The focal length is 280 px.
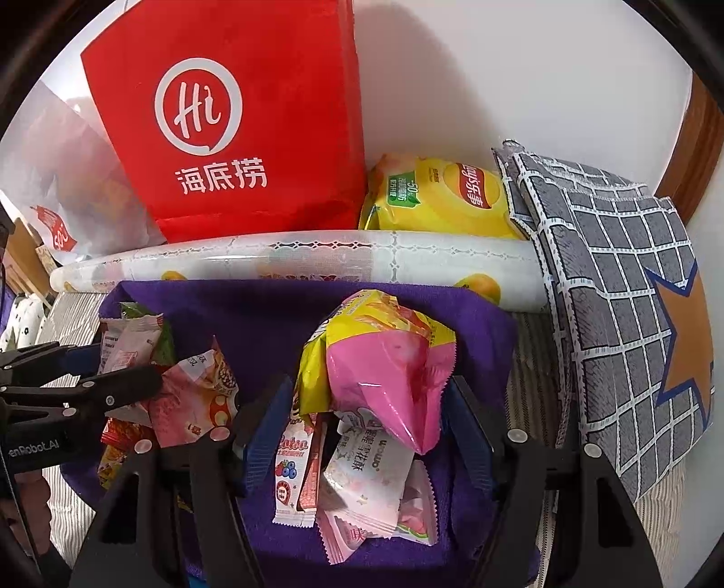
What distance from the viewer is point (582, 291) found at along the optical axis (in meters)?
0.130

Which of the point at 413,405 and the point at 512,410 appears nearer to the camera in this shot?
the point at 413,405

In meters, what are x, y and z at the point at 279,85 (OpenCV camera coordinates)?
(-0.054, -0.135, 0.123)

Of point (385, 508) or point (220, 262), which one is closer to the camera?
point (385, 508)

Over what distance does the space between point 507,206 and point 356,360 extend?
0.724 ft

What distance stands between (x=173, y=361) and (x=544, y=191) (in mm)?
300

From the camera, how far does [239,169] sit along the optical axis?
178 mm

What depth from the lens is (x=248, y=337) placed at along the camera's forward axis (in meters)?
0.198

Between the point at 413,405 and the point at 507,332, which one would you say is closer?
the point at 413,405

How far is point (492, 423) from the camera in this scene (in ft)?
0.261

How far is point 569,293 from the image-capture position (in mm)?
133

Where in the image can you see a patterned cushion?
(625, 317)

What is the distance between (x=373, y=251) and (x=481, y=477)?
0.494 feet

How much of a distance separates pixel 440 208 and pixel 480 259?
0.219ft

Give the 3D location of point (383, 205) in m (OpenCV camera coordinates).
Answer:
(0.013, -0.085, 0.221)

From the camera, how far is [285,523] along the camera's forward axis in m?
0.106

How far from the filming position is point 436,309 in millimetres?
180

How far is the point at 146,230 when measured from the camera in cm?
24.7
